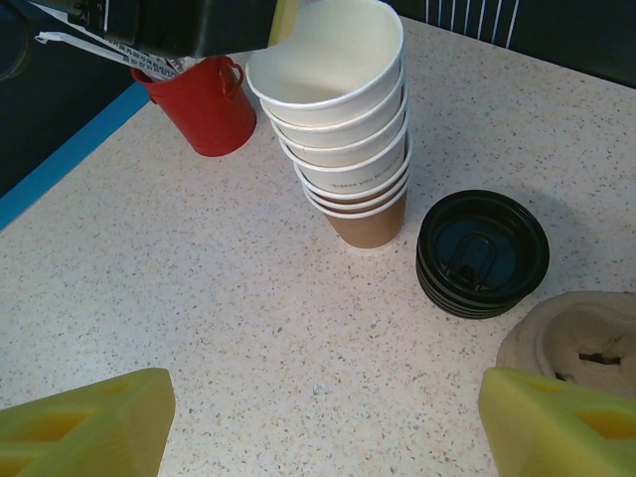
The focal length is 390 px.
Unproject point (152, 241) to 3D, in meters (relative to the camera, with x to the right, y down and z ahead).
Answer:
(-0.189, -0.001, 0.440)

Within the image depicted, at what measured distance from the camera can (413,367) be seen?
12.43 inches

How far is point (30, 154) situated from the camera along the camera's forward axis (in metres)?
0.557

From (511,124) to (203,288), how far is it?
1.174 ft

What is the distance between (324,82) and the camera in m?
0.244

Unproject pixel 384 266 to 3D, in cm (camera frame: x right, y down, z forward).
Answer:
(6.0, 2.2, 36.1)

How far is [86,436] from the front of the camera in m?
0.062

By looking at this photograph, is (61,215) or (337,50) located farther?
(61,215)

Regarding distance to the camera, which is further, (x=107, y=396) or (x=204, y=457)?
(x=204, y=457)

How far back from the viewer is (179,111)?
41.3 cm

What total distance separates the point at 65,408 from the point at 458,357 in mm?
294

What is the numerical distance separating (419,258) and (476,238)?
0.166 feet

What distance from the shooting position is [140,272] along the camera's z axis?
1.390 ft

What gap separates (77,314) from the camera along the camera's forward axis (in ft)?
1.374

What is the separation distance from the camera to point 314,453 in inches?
11.98

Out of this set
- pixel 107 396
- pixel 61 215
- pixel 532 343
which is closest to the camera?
pixel 107 396

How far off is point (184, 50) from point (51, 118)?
0.516m

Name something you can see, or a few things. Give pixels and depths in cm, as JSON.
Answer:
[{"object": "cups", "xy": [348, 139], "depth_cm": 21.8}]
